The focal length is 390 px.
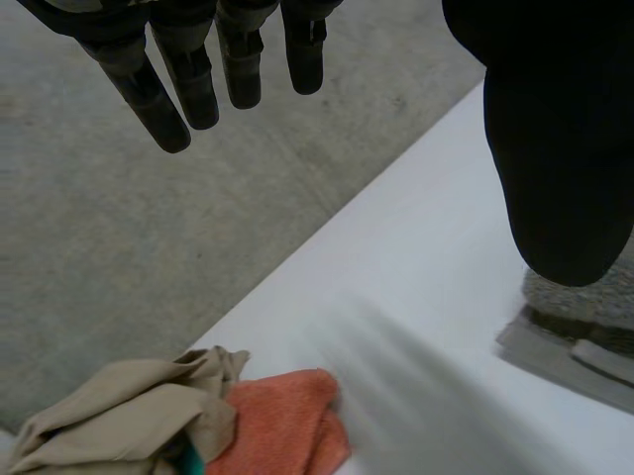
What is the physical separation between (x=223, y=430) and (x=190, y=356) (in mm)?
105

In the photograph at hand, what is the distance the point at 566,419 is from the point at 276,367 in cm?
27.3

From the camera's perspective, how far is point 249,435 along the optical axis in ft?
0.991

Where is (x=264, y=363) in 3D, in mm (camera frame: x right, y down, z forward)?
(-60, 138, 435)

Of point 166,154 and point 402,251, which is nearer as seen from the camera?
point 402,251

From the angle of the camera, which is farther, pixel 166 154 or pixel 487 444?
pixel 166 154

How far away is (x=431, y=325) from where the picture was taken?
0.318 meters

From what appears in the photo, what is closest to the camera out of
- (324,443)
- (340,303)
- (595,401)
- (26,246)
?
(595,401)

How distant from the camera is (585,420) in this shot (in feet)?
0.649

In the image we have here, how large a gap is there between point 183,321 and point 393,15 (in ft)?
1.967

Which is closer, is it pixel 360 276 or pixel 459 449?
pixel 459 449

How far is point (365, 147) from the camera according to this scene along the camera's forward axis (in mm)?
661

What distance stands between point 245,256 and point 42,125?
12.71 inches

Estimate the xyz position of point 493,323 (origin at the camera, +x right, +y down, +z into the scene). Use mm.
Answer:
(127, 60, 280)

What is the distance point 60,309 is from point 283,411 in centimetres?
41.4

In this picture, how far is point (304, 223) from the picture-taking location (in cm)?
64.8

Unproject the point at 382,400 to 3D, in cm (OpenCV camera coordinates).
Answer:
(4.8, 11.9, 28.9)

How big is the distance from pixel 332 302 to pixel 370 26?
459 mm

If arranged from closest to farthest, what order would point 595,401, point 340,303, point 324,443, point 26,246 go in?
point 595,401
point 324,443
point 340,303
point 26,246

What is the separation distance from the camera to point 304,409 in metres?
0.291

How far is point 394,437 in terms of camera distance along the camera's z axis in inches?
10.16

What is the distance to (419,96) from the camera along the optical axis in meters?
0.678

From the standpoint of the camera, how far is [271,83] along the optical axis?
588 mm
